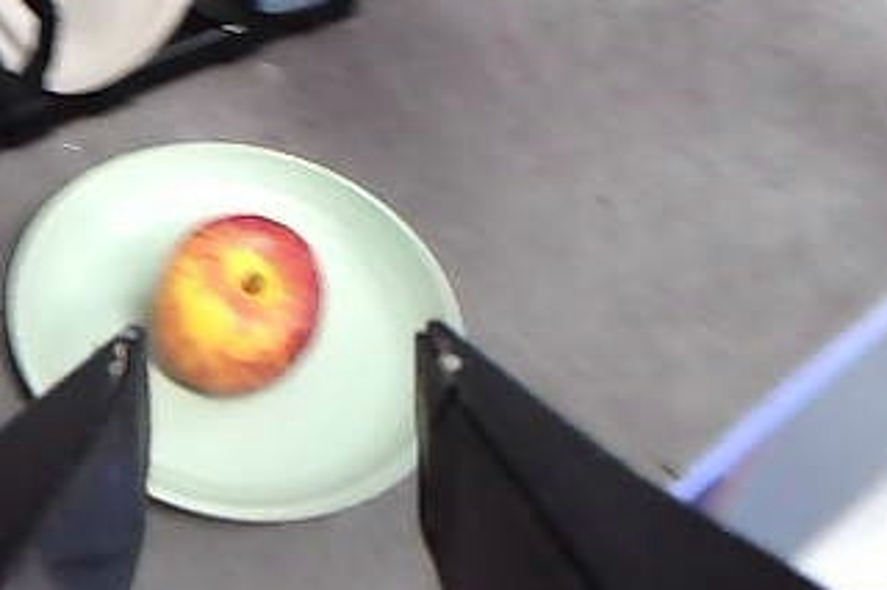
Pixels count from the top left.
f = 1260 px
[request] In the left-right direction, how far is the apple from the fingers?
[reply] left 2 centimetres
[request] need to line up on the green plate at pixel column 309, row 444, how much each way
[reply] right 1 centimetre, down 25 centimetres
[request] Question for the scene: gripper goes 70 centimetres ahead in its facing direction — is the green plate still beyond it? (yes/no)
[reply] no
